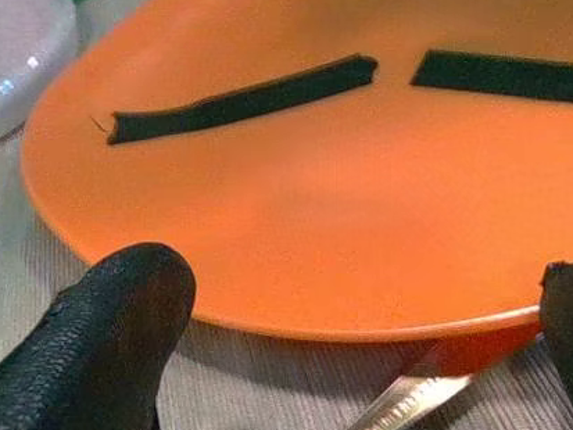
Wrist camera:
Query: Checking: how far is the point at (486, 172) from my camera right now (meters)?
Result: 0.143 m or so.
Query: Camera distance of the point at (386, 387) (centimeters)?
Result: Estimated at 12.2 cm.
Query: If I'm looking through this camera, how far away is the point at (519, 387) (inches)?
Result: Roughly 4.5 in.
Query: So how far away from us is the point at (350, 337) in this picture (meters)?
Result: The point at (350, 337) sits about 0.113 m away.
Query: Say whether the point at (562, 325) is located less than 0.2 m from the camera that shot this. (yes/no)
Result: yes
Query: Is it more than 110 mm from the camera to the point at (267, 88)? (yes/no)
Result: yes
